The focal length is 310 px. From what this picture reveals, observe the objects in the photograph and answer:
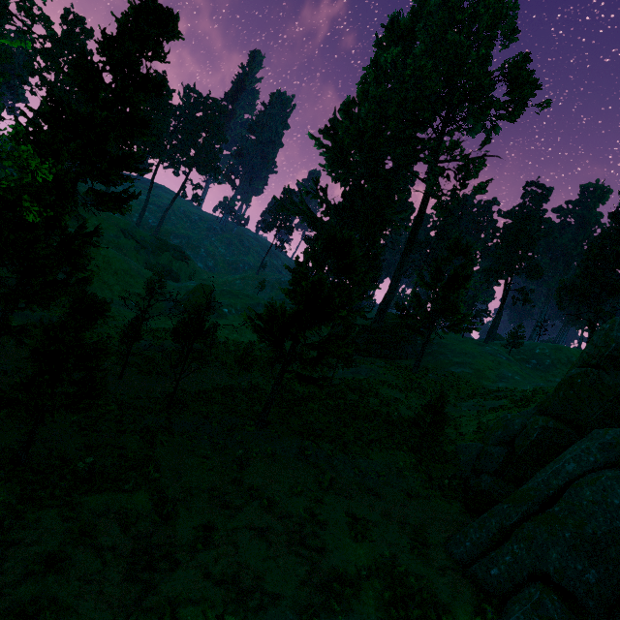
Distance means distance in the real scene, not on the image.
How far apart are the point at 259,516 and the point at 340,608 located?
11.7ft

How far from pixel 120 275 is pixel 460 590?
2056 inches

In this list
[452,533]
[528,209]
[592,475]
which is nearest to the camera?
[592,475]

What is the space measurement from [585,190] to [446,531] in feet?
310

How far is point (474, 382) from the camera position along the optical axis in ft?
117

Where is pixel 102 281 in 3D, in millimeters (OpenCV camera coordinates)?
(-29515, -4059, 44031)

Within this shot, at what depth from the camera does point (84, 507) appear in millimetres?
9430

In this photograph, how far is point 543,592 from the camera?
842 centimetres

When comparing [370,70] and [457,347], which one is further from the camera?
[370,70]

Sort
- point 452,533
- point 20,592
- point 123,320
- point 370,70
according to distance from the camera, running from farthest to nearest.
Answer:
point 370,70
point 123,320
point 452,533
point 20,592

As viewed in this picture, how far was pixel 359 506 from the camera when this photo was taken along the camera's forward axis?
12.2 meters

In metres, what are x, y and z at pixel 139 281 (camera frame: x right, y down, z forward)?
(-27.06, -4.55, 49.34)

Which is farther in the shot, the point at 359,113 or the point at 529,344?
the point at 529,344

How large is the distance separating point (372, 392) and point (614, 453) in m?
16.6

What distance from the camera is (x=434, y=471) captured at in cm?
1561

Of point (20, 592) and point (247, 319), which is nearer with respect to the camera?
point (20, 592)

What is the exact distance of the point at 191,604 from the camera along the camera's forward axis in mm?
7230

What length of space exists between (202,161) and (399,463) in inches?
2929

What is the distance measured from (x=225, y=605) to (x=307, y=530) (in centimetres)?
360

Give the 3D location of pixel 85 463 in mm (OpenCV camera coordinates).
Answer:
(-8026, 5495, 11094)

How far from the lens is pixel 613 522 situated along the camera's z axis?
9.10 m

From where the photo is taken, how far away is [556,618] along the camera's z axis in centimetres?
782

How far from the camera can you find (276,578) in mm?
8484
